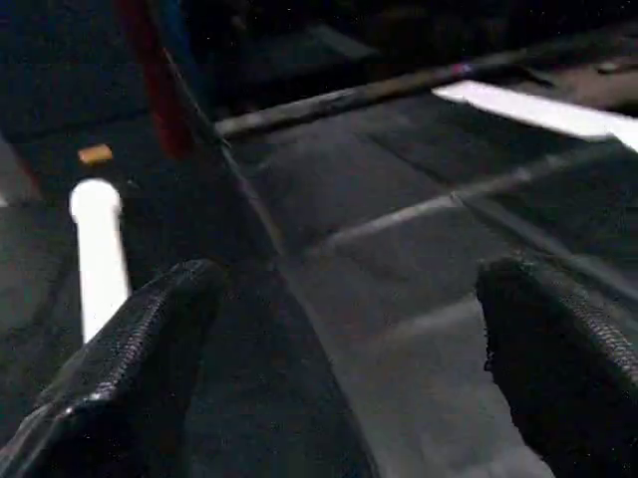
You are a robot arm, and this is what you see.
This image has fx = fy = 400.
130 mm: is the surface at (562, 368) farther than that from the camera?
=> Nope.
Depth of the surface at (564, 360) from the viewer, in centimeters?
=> About 6.6 cm.
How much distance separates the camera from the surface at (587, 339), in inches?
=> About 2.4 in.
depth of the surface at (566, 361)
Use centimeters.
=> About 6.6 cm.
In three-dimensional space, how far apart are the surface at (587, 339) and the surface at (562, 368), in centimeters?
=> About 0.8 cm.
